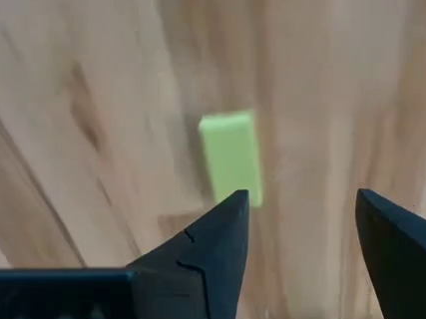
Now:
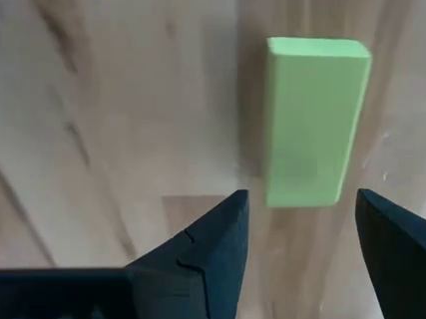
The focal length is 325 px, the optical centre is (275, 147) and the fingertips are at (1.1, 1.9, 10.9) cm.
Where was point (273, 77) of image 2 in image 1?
[204, 141]
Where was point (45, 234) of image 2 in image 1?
[81, 247]
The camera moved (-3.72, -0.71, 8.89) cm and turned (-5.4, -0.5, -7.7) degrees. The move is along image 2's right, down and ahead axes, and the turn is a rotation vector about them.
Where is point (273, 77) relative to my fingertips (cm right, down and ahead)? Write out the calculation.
In image 1: (204, 141)
Lens distortion: small
Without the rotation = (204, 141) rotated by (5.4, 0.5, 7.7) degrees = (210, 101)
Shift in x = 210 - 273 = -63 px
Pixels from centre = 210 - 275 = -65 px
Depth = (focal length · move right - pixels from centre · move ahead) / shift = (325 · (-3.72) - (-65) · 8.89) / (-63) = (-1209 - (-577.85)) / (-63) = -631.15 / (-63) = 10.0 cm
Right of the camera = (x - centre x) · depth / focal length = (273 - 275) · 10.0 / 325 = -0.1 cm
Down from the camera = (y - centre y) · depth / focal length = (77 - 147) · 10.0 / 325 = -2.2 cm
From the fingertips = (right, down, depth) - fingertips = (-0.1, -2.2, 10.0) - (1.1, 1.9, 10.9) = (-1.2, -4.1, -0.9) cm
Between the fingers? no
